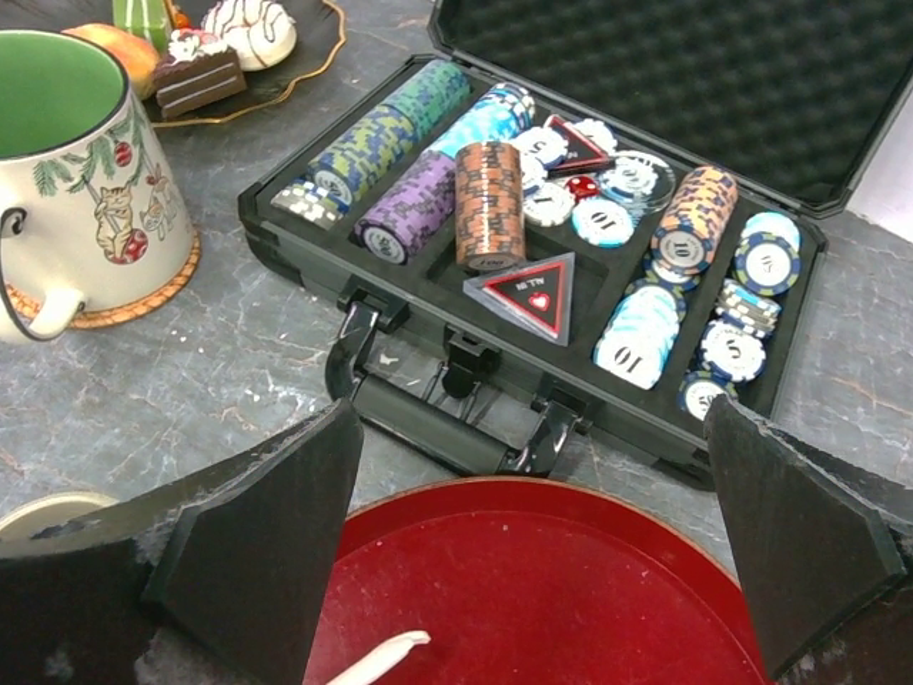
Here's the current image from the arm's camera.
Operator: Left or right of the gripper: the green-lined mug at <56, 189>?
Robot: Left
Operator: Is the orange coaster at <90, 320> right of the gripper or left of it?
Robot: Left
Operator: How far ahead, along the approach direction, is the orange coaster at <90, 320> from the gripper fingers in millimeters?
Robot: 150 mm
